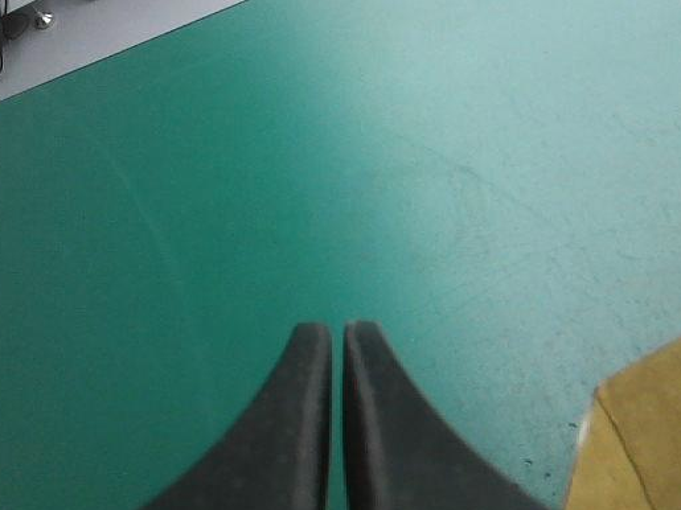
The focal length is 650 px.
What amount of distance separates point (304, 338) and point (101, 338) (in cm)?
33.6

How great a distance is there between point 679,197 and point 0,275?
16.95 inches

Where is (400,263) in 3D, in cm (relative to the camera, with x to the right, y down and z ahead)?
(3.5, 0.5, 38.3)

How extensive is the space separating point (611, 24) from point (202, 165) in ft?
0.928

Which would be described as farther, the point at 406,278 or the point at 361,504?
the point at 406,278

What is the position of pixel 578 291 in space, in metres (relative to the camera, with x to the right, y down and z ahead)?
(0.127, 0.019, 0.354)

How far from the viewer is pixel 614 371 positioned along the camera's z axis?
0.335m

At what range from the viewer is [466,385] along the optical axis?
34.9cm

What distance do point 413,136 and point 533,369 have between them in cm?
16.0

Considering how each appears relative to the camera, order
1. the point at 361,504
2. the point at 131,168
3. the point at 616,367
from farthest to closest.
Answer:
the point at 131,168
the point at 616,367
the point at 361,504

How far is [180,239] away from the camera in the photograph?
42.7 cm

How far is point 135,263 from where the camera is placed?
429 millimetres

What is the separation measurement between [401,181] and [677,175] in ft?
0.504

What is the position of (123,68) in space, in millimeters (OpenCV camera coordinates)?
(-171, -148, 506)

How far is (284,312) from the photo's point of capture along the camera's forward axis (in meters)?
0.388

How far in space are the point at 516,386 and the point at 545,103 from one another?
6.85 inches

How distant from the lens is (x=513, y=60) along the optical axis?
1.370ft

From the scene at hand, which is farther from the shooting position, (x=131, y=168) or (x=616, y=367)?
(x=131, y=168)

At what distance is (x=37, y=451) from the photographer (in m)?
0.393

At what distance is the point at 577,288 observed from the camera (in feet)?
1.164

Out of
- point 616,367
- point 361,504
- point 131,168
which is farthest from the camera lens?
point 131,168

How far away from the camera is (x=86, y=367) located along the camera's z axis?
0.407 metres
